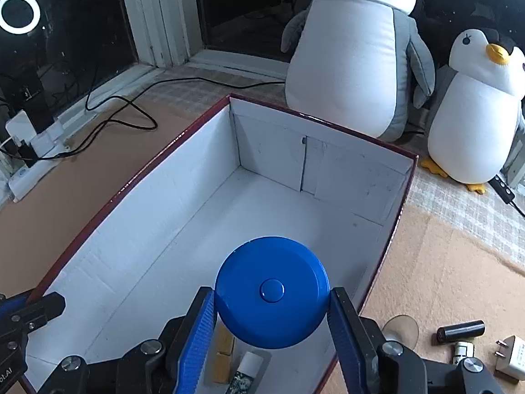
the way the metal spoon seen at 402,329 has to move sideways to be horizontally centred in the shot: left.
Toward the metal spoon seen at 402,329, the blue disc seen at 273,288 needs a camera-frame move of 11.4 centimetres right, 6.7 centimetres down and 10.0 centimetres forward.
